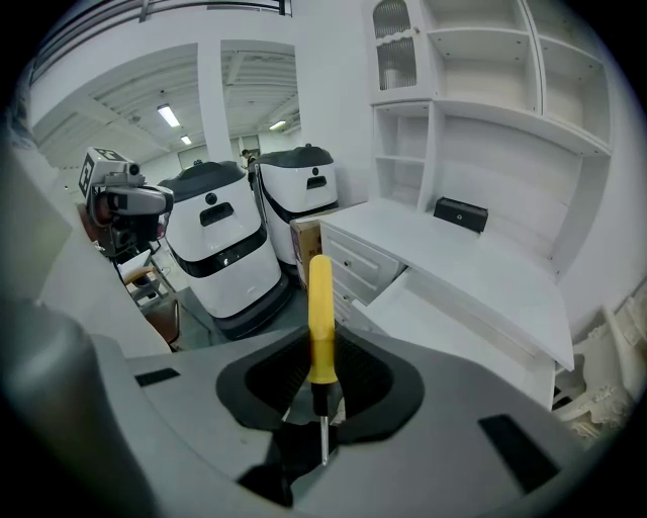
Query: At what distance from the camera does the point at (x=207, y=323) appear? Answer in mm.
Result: 1059 mm
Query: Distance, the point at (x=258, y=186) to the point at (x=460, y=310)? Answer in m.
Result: 1.336 m
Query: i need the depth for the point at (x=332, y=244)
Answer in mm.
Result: 663 mm
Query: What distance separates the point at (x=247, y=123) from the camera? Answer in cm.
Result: 330.4 cm
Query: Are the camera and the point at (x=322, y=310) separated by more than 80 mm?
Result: Yes
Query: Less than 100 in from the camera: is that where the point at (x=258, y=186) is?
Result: Yes
